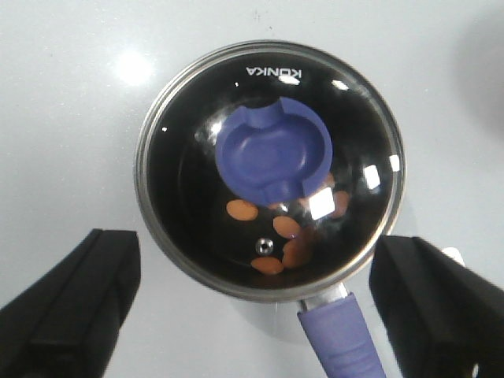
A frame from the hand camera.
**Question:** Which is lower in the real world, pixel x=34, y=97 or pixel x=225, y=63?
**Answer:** pixel x=34, y=97

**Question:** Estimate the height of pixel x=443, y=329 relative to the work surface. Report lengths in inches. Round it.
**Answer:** ~10 inches

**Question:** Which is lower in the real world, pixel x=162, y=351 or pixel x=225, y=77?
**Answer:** pixel x=162, y=351

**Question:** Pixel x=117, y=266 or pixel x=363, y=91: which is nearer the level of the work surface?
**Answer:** pixel x=363, y=91

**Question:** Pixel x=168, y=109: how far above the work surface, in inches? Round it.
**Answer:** ~3 inches

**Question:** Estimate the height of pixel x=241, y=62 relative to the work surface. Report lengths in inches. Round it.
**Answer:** ~4 inches

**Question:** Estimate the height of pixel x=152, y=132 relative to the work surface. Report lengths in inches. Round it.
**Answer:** ~3 inches

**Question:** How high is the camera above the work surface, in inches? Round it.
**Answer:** ~13 inches

